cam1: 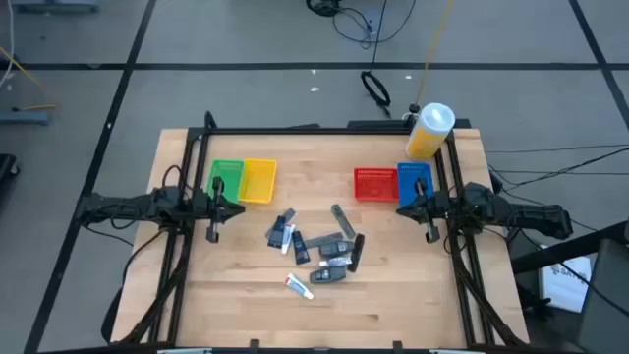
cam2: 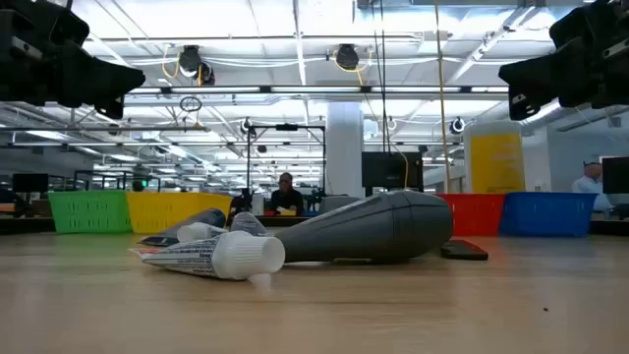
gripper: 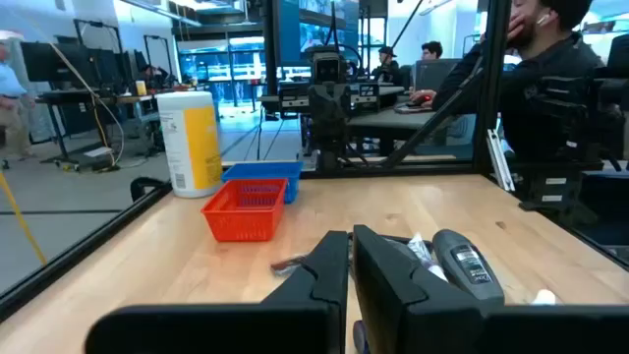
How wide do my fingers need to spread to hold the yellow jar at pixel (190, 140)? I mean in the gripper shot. 10.3 centimeters
